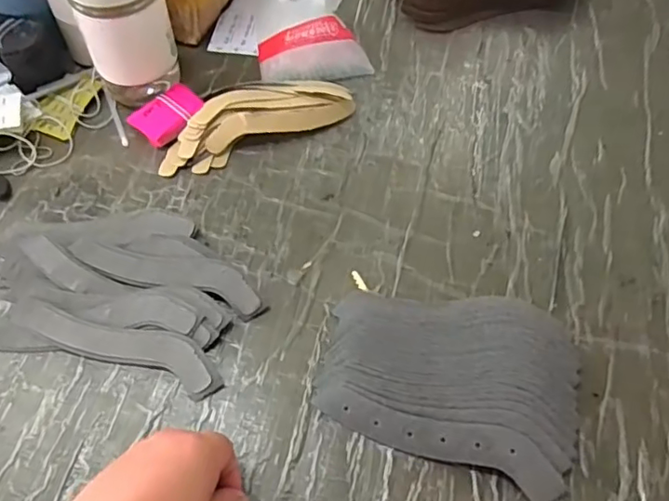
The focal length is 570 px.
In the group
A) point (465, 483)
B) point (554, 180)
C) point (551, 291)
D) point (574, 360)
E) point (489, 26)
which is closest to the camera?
point (465, 483)

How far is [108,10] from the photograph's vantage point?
483mm

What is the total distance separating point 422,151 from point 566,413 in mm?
263

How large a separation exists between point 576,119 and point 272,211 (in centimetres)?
32.0

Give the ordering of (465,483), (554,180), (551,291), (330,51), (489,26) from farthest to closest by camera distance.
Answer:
(489,26), (330,51), (554,180), (551,291), (465,483)

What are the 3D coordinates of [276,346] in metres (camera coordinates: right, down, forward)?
(-0.045, 0.074, 0.437)

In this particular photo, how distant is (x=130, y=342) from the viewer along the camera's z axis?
0.424 m

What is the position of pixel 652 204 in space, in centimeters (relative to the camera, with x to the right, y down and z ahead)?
(27.8, -4.0, 52.4)

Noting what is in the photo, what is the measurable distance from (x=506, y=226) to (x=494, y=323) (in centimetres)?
11.1

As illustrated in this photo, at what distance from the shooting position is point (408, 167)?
53.9 centimetres

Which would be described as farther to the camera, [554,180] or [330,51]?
[330,51]

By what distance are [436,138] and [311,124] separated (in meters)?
0.122

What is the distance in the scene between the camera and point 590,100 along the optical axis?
597 mm

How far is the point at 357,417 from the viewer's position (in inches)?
15.77

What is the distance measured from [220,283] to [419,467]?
19.8cm

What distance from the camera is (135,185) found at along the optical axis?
51.5 cm

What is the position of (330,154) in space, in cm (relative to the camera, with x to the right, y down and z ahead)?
(-0.4, -9.2, 54.3)

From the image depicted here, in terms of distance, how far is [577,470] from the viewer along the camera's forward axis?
1.301 feet

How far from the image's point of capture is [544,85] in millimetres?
604

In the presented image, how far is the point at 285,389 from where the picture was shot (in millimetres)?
419

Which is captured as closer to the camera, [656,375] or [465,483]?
[465,483]

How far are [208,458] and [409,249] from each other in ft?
0.815
